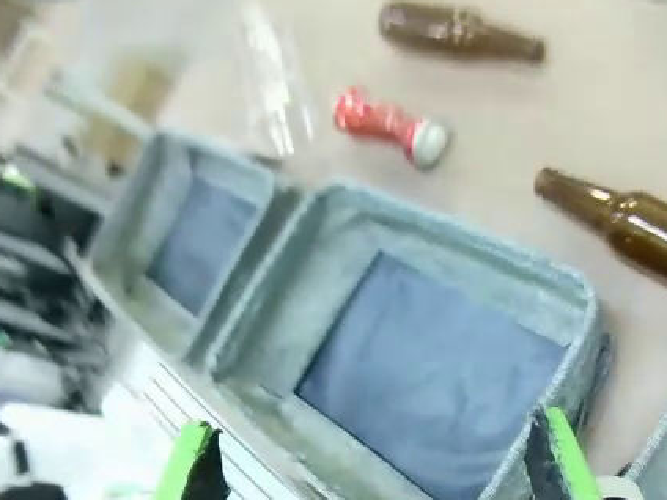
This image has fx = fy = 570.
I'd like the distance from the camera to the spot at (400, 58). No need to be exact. 64 cm.
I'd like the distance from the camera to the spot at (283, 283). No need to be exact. 53 cm.
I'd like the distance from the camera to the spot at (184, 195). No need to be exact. 77 cm.
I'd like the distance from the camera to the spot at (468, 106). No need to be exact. 56 cm.
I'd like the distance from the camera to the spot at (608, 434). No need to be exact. 39 cm.
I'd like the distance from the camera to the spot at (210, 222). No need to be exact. 72 cm.
